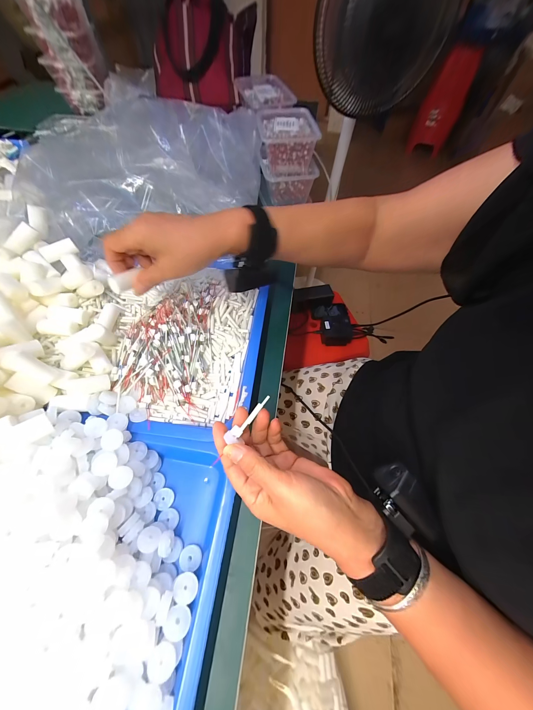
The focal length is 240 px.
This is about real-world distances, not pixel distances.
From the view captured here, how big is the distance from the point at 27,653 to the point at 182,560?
11.2 cm

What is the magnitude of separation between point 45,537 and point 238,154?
0.632 m

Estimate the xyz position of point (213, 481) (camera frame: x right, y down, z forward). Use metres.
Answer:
(-0.063, 0.149, 0.283)

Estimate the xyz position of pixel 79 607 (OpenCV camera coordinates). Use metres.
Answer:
(-0.147, 0.198, 0.188)

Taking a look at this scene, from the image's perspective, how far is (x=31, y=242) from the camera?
32.1 centimetres

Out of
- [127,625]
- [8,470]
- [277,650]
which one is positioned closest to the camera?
[127,625]

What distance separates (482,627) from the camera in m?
0.182

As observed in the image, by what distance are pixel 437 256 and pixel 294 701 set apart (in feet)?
3.118

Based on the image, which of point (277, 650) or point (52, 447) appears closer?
point (52, 447)

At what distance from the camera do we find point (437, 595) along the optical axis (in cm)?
19.6

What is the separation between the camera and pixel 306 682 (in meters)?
0.571

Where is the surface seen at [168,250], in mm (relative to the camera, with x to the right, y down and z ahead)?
(-102, -108, 250)

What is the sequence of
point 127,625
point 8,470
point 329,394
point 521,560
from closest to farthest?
1. point 521,560
2. point 127,625
3. point 8,470
4. point 329,394

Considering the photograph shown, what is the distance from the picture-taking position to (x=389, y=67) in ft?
2.142

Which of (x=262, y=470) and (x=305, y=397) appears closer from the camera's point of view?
(x=262, y=470)

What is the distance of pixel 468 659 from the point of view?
0.574ft

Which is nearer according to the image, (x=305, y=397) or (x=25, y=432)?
(x=25, y=432)

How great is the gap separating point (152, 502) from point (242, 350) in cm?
20.8

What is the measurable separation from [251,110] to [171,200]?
32.0 cm

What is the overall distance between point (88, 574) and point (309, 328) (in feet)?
2.140

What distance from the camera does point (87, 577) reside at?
19.4 cm

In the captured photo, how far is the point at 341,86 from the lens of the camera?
53.8 cm

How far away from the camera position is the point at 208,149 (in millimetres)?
450
